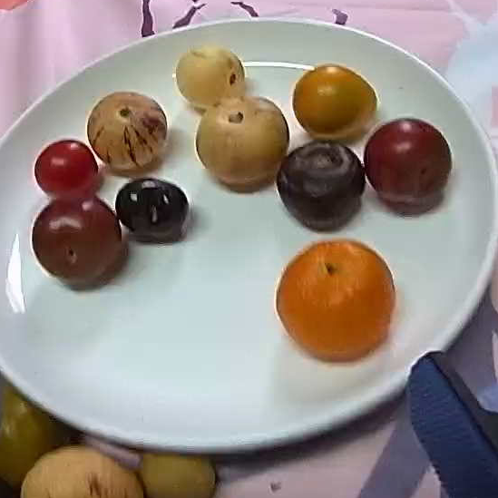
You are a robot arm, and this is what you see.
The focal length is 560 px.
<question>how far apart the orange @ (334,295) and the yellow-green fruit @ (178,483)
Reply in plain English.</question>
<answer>Taking depth into account, the orange @ (334,295) and the yellow-green fruit @ (178,483) are 8.6 cm apart.</answer>
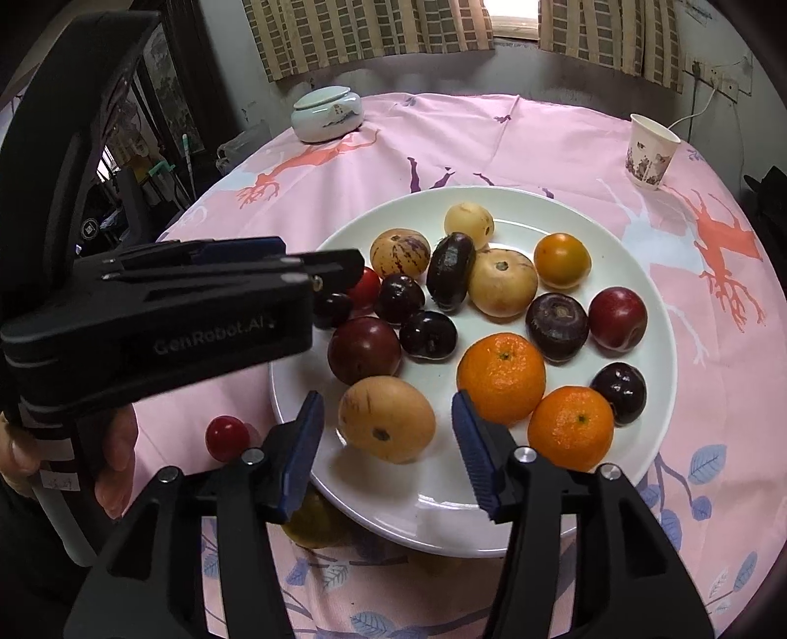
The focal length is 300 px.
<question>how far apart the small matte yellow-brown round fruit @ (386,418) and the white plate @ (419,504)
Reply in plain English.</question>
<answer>Taking depth into account, the small matte yellow-brown round fruit @ (386,418) and the white plate @ (419,504) are 5.4 cm apart.</answer>
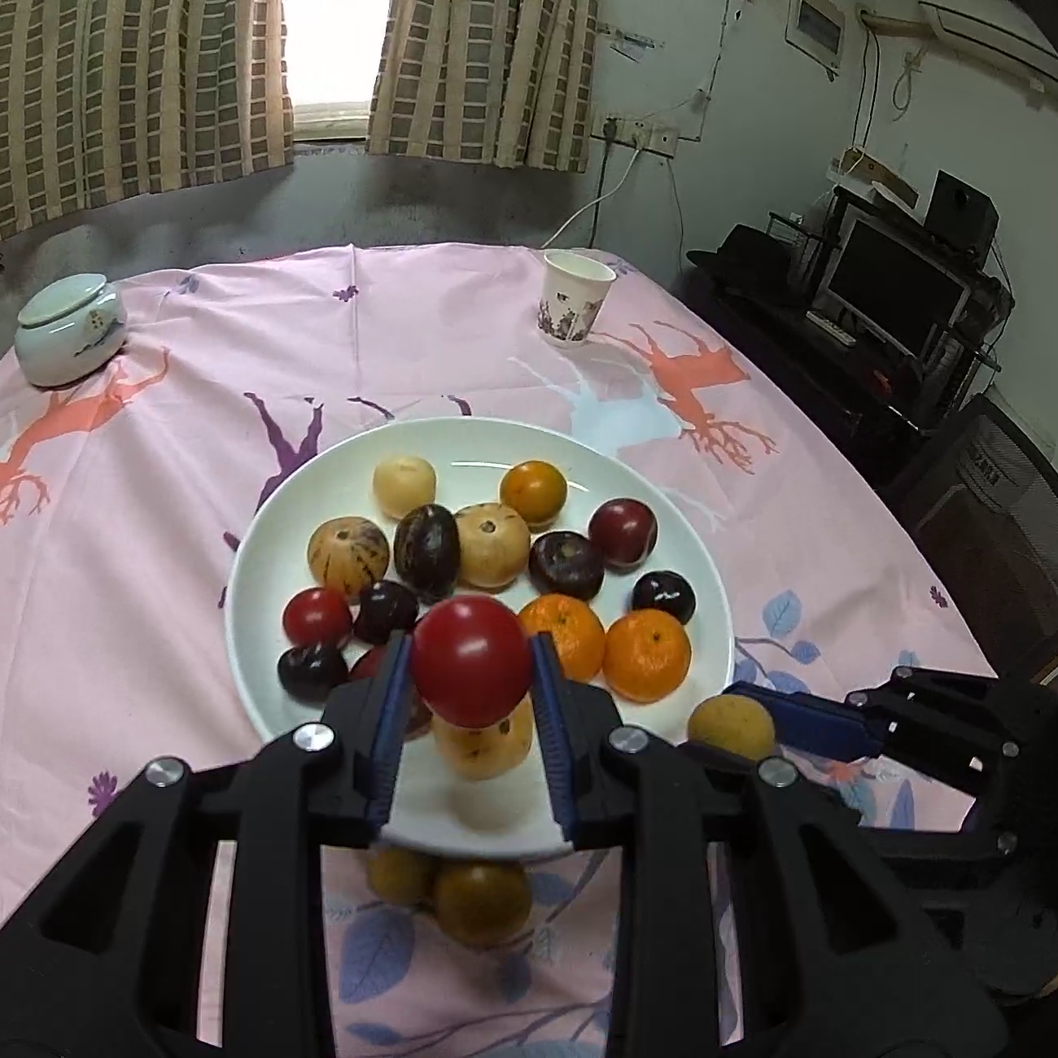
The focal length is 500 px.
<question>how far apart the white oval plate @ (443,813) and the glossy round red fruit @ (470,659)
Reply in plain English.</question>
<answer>Taking depth into account, the white oval plate @ (443,813) and the glossy round red fruit @ (470,659) are 11.8 cm apart.</answer>
